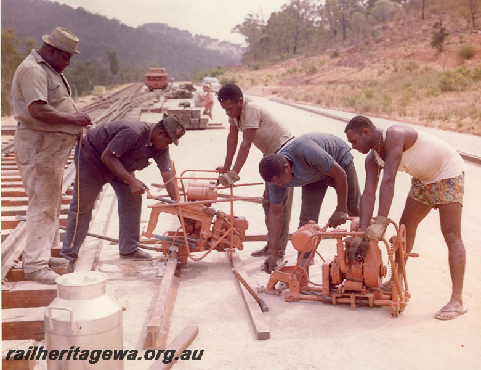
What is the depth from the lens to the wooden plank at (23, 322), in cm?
393.2
